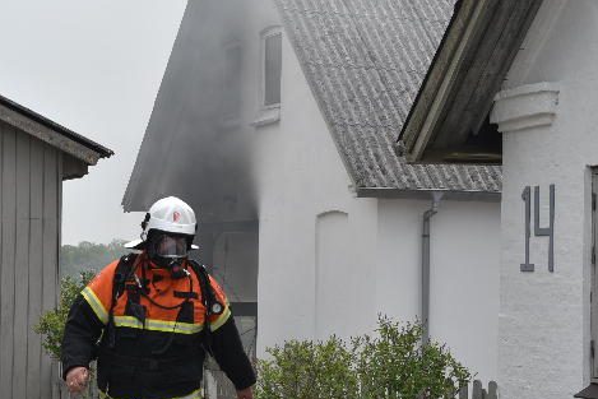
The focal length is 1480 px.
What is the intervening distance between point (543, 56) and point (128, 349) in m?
3.46

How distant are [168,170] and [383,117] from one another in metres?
5.47

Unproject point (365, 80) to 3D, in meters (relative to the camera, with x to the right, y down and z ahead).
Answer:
(0.80, -1.43, 17.95)

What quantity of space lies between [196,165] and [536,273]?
1261cm

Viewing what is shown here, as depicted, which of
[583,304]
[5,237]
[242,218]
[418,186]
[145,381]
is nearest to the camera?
[145,381]

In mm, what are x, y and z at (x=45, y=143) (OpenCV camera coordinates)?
(-2221, -491, 12944)

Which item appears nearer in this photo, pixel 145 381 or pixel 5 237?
pixel 145 381

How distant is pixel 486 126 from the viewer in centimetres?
1034

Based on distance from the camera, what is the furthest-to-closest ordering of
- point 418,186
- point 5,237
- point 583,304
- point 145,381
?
1. point 418,186
2. point 5,237
3. point 583,304
4. point 145,381

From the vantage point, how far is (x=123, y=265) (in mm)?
7792

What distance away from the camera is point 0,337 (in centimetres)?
1284

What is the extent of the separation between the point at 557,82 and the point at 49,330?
17.3 feet

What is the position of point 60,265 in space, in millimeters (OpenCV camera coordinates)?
(-2111, 587, 13071)

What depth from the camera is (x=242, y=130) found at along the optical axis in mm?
20138

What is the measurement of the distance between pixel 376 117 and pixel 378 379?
721 cm

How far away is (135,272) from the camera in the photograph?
7742mm

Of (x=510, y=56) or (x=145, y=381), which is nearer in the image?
(x=145, y=381)

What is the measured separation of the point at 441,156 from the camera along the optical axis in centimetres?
1039

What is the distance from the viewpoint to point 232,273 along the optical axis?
71.9ft

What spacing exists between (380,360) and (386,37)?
8.91 meters

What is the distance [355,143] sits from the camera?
55.7ft

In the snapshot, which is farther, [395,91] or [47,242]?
[395,91]

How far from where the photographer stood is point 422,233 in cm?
1702
